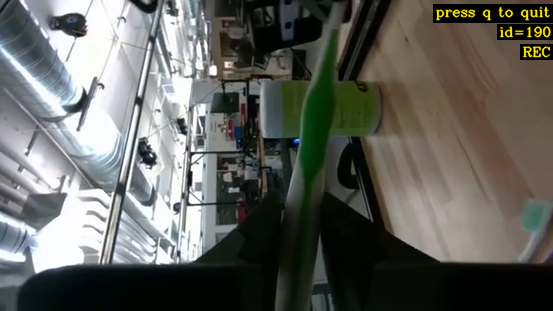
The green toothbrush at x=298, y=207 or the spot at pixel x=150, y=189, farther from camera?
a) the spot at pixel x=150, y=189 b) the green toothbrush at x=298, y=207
a) the spot at pixel x=150, y=189
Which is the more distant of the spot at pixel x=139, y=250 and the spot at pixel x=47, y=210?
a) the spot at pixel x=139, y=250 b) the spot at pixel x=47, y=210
a) the spot at pixel x=139, y=250
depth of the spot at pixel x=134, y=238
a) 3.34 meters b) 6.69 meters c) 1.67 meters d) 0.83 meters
a) 3.34 meters
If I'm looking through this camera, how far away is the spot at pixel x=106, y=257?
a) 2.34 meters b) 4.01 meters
a) 2.34 meters
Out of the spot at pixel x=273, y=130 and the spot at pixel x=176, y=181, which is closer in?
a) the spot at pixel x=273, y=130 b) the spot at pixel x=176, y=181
a) the spot at pixel x=273, y=130
